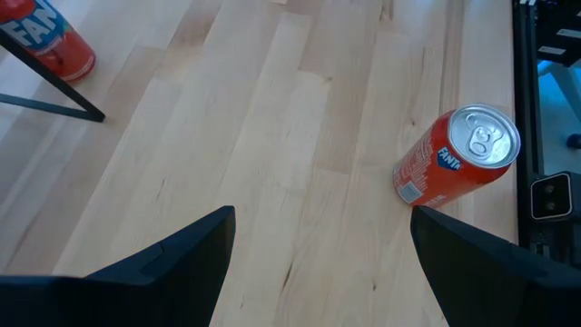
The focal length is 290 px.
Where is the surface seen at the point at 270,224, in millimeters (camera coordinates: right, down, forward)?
(-24, 63, 319)

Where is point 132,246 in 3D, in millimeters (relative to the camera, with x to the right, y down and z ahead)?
(-171, 85, 312)

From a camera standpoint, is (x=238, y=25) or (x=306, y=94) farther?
(x=238, y=25)

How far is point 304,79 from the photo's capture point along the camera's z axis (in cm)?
38.7

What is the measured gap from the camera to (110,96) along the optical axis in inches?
14.94

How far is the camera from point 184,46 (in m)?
0.409

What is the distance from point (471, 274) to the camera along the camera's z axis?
0.241 feet

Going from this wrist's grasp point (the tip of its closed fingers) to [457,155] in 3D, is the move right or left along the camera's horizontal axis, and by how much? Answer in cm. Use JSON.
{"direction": "right", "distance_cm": 11.2}

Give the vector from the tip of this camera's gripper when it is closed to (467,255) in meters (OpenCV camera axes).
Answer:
(0.035, 0.004, -0.035)

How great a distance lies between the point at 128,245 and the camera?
312 millimetres

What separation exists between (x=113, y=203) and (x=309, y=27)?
34.2 centimetres

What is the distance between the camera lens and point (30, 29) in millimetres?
308

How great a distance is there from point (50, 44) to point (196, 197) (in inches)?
9.50

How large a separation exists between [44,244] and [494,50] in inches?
23.91

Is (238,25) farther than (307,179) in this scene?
Yes

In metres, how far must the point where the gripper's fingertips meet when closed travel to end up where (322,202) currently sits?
0.220

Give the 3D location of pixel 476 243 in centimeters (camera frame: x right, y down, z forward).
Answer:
(4.6, 1.9, 7.3)

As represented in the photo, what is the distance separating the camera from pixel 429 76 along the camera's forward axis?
38.8 centimetres

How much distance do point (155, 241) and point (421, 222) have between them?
295mm

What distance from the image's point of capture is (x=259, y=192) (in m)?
0.332

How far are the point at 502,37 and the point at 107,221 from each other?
566mm

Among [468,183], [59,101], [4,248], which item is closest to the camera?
[468,183]

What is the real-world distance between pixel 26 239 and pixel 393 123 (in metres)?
0.436

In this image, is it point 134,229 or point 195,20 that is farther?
point 195,20

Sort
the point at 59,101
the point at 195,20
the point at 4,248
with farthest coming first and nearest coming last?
the point at 195,20 → the point at 59,101 → the point at 4,248

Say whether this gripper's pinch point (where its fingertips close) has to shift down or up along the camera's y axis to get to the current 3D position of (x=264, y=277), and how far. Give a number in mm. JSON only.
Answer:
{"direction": "down", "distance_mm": 94}

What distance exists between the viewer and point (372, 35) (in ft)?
1.355
